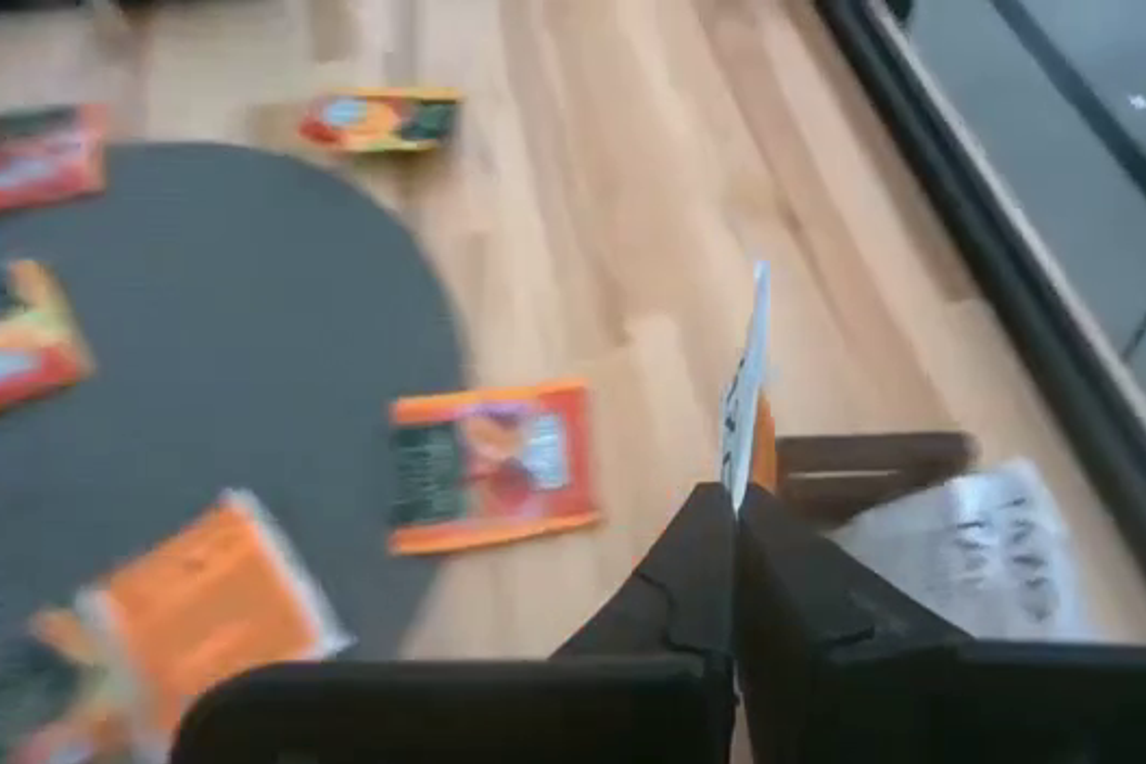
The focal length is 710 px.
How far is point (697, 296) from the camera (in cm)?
31.5
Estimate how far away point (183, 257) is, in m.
0.331
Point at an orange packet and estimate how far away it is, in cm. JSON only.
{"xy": [495, 469], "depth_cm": 27.1}
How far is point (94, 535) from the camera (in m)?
0.265
